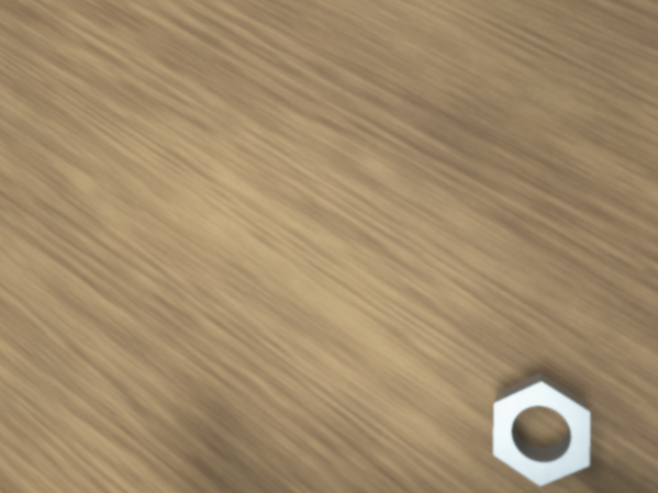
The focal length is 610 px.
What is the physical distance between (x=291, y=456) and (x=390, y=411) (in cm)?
3.0

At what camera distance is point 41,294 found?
184mm

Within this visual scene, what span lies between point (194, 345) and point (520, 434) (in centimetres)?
8.7

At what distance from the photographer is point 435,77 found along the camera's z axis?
5.84 inches

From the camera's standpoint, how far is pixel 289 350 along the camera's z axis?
16.0 cm

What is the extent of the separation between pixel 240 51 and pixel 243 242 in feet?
0.168

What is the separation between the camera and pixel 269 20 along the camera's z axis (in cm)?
16.2

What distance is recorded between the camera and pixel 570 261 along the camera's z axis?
13.9 centimetres

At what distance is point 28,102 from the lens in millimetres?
186

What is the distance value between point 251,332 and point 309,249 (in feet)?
0.090

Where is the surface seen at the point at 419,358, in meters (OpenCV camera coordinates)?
(0.022, 0.027, 0.149)

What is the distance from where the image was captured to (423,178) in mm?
149

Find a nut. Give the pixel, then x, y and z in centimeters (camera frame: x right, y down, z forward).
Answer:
(535, 457), at (4.5, 4.6, 13.4)

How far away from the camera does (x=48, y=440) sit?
18.3 cm

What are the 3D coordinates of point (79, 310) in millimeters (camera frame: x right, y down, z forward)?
(-73, 19, 180)

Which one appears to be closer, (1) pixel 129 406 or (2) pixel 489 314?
(2) pixel 489 314

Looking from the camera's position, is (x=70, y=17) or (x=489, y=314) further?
(x=70, y=17)
